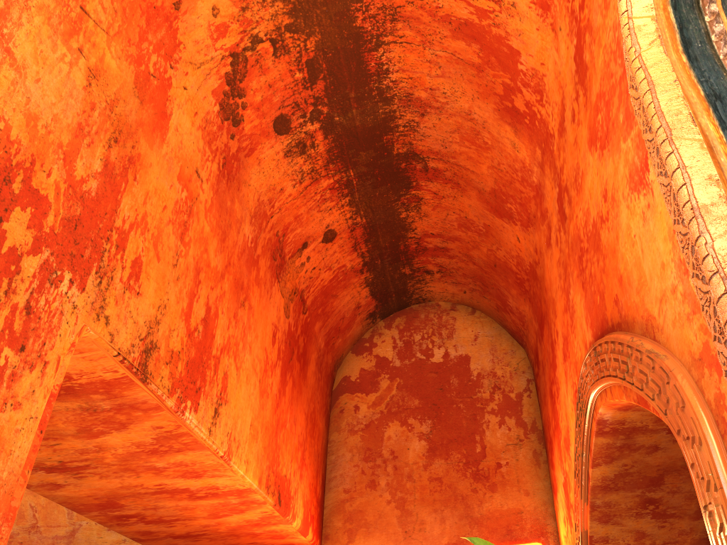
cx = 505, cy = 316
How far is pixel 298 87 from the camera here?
158 inches

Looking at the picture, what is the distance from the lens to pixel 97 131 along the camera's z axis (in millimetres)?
2379

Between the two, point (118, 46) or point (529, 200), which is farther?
point (529, 200)

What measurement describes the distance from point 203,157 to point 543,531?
3.97 metres

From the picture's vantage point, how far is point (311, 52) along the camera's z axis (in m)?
3.93

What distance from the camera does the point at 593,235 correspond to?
300 centimetres

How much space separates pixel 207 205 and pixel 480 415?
3336mm

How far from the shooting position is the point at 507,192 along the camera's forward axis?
4796 millimetres

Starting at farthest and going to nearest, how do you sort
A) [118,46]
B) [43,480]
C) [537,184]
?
[537,184], [43,480], [118,46]

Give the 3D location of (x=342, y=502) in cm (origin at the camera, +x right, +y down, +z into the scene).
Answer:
(-147, 168, 545)

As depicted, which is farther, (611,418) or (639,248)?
(611,418)

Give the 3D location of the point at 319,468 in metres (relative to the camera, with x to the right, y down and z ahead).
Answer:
(-1.66, 1.35, 5.35)

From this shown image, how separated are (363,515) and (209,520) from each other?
4.85 ft

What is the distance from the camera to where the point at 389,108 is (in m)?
4.54

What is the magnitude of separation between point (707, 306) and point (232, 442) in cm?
290

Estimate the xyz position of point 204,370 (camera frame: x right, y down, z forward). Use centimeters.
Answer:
(-160, 28, 317)

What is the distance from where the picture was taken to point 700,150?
1621mm

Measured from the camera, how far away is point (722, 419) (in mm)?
1649

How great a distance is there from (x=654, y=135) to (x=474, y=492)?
14.3 feet

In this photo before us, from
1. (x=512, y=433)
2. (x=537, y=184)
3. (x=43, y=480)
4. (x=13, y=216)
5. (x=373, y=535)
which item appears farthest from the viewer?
(x=512, y=433)

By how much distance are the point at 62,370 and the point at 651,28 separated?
7.38 feet

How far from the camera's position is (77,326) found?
7.09 ft

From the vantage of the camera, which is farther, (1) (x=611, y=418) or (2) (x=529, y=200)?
(2) (x=529, y=200)
